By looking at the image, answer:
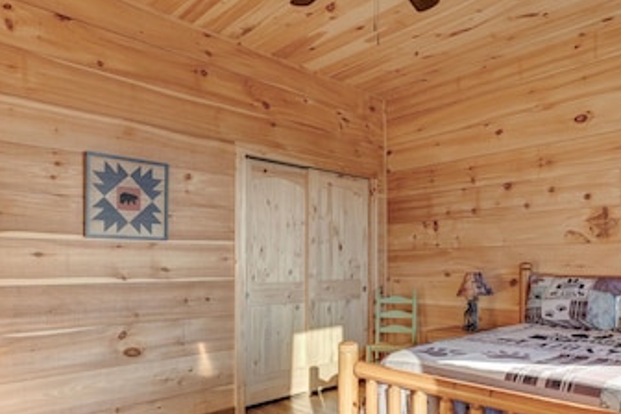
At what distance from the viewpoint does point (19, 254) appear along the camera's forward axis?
2681 mm

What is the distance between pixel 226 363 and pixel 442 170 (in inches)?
92.4

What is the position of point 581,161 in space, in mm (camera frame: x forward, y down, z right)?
(3423, -298, 1861)

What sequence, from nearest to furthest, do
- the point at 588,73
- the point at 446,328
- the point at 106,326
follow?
the point at 106,326 → the point at 588,73 → the point at 446,328

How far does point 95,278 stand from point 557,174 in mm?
3089

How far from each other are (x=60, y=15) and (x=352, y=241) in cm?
261

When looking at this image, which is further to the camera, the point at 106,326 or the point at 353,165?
the point at 353,165

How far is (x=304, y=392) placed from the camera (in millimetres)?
3918

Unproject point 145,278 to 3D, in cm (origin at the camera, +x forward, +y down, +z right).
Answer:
(309, 44, -99)

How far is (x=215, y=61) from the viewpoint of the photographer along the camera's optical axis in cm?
358

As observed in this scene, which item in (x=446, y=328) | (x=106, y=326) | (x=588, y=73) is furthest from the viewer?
(x=446, y=328)

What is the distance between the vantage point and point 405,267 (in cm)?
450

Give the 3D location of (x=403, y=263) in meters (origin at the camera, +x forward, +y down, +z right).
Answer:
(4.53, 0.53, 0.86)

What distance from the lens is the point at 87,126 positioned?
298cm

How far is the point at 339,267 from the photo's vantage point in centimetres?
428

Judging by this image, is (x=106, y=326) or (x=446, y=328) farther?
(x=446, y=328)

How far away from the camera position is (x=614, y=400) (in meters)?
1.54

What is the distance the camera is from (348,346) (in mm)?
2142

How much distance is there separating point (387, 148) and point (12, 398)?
11.5ft

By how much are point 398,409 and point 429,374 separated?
20 centimetres

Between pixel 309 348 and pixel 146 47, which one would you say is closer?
pixel 146 47

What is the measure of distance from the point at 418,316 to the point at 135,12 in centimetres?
310

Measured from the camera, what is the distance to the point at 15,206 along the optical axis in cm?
270
